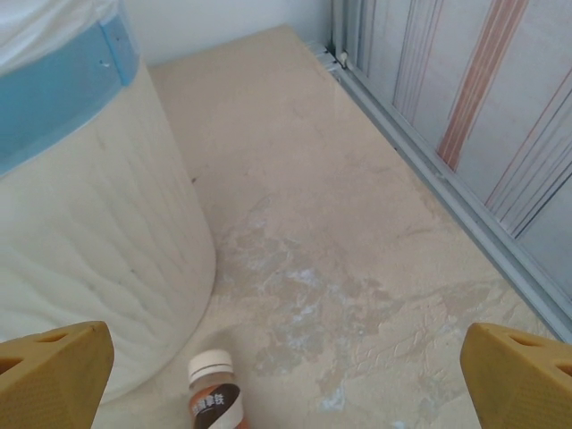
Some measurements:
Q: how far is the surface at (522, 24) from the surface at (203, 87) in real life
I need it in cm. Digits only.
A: 37.1
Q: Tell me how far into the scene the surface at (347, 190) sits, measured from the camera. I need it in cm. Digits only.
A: 36.4
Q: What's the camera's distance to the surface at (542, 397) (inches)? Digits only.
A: 2.6
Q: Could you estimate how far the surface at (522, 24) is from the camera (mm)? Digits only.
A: 273
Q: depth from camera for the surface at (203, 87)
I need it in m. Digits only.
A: 0.491
